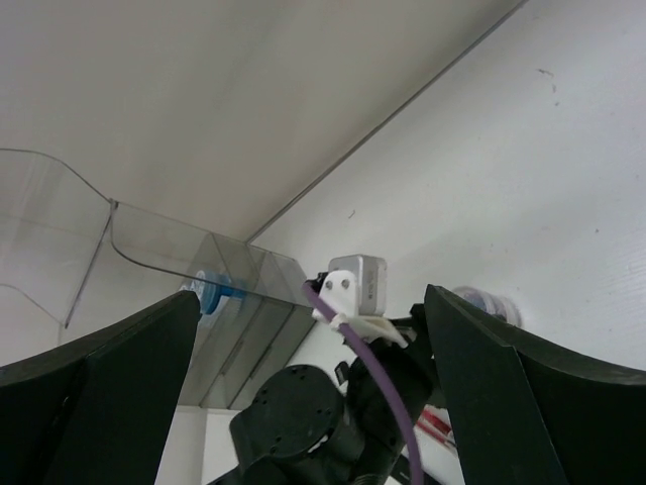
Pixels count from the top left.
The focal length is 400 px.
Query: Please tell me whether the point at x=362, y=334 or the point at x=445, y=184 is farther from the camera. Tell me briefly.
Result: That's the point at x=445, y=184.
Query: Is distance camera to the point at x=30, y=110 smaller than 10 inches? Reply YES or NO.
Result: NO
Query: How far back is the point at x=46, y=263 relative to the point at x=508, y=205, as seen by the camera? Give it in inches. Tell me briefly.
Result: 15.8 inches behind.
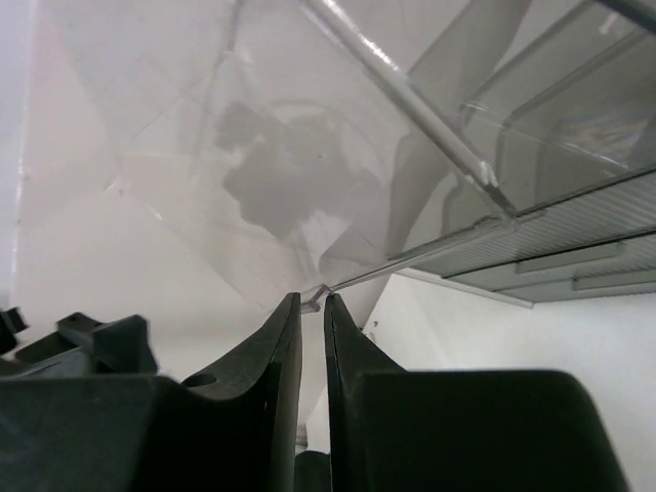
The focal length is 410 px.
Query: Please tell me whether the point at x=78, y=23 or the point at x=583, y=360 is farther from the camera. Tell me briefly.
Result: That's the point at x=78, y=23.
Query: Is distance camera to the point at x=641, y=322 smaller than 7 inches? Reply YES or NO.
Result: NO
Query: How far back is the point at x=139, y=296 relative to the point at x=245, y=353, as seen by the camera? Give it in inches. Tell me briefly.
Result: 21.4 inches behind.
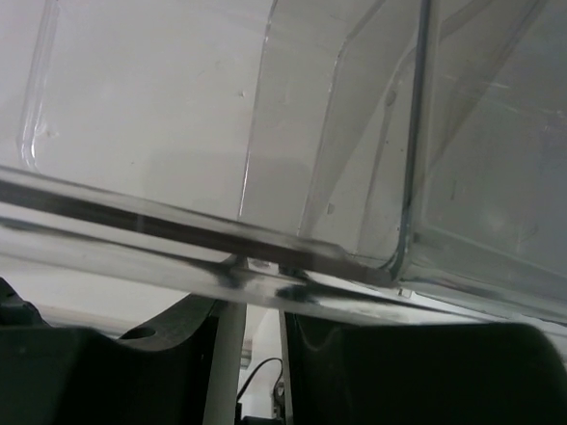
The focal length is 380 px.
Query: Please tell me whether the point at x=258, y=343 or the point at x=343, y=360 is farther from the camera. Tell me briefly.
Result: That's the point at x=258, y=343.
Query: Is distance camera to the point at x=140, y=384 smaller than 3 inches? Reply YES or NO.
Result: YES
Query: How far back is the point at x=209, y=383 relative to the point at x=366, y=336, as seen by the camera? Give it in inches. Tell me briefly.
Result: 1.3 inches behind.
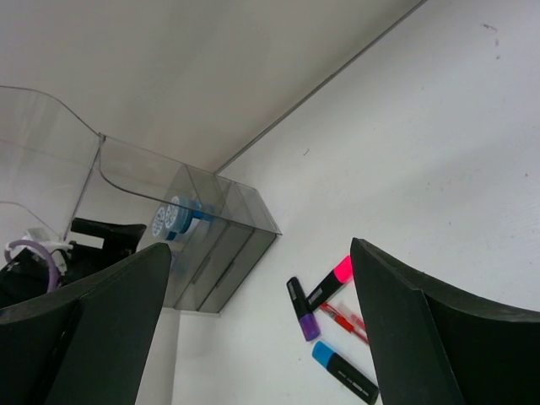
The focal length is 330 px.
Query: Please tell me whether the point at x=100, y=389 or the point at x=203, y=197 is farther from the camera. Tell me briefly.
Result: That's the point at x=203, y=197.
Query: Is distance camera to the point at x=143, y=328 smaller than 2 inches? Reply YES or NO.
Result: NO
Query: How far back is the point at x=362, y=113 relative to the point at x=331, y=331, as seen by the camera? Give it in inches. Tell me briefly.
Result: 2.9 inches behind.
